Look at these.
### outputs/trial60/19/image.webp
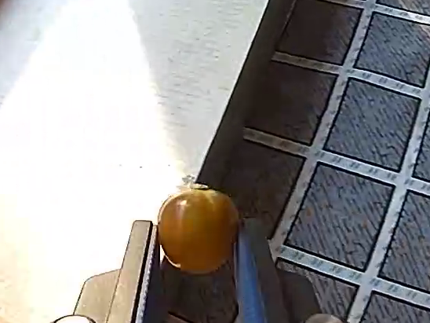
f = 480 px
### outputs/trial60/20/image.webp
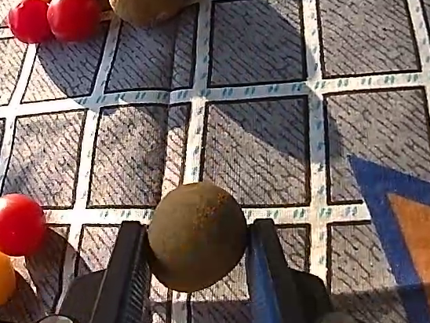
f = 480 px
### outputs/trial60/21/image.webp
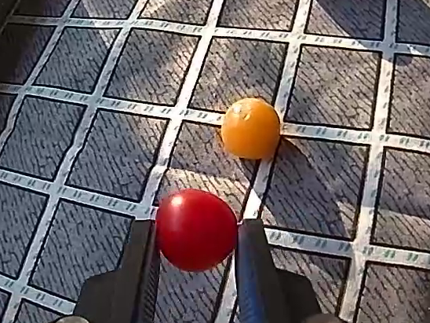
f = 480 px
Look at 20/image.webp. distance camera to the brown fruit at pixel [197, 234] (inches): 4
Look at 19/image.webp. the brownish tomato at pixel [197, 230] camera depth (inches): 4
